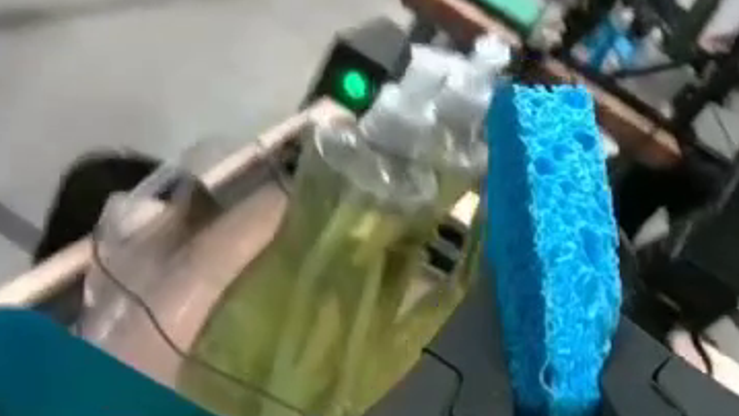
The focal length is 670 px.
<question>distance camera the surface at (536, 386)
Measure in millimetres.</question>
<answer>About 71 millimetres.</answer>
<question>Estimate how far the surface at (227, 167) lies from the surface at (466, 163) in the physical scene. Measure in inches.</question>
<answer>About 10.5 inches.</answer>
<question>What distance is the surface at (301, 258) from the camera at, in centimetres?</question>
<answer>About 32.1 centimetres.</answer>
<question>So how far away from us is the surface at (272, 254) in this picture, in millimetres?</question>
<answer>About 333 millimetres.</answer>
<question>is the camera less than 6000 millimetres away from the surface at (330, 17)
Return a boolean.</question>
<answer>True</answer>
